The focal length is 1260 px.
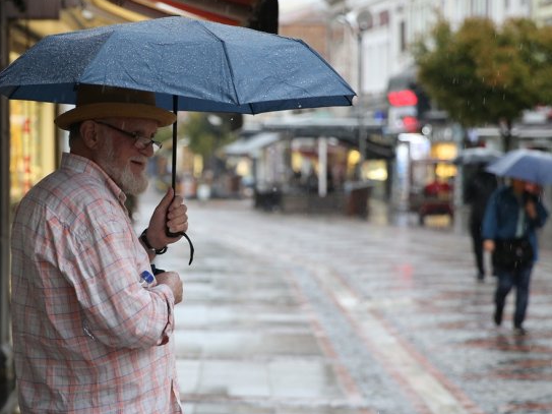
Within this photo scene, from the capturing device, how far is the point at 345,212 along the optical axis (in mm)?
39170

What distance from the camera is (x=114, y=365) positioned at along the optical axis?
11.6 feet

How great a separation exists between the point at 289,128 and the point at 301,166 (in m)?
24.2

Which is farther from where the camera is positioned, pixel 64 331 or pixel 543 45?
pixel 543 45

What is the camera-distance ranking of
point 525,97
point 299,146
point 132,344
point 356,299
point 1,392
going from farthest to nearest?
point 299,146 → point 525,97 → point 356,299 → point 1,392 → point 132,344

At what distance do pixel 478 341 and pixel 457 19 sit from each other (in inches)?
1650

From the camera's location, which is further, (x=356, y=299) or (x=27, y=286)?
(x=356, y=299)

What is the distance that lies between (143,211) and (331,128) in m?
6.91

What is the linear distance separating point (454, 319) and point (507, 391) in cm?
400

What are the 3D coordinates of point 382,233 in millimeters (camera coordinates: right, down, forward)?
(2510, 621, 29504)

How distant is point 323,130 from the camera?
41.6 meters

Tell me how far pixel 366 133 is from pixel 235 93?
41796 millimetres

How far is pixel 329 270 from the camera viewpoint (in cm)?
1933

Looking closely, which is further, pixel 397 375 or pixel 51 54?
pixel 397 375

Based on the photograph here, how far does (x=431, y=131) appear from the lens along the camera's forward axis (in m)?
50.6

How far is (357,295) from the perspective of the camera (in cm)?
1574

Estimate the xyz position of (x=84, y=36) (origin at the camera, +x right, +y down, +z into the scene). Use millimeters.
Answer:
(-566, -506, 3731)

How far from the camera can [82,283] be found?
341 centimetres

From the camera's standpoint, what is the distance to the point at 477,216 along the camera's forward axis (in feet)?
57.2

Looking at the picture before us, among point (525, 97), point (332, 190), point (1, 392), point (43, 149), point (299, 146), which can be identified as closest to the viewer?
point (1, 392)

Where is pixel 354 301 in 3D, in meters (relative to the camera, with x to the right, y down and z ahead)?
(0.94, 1.14, 15.07)

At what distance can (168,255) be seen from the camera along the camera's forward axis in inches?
878

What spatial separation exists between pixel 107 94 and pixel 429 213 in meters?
30.0
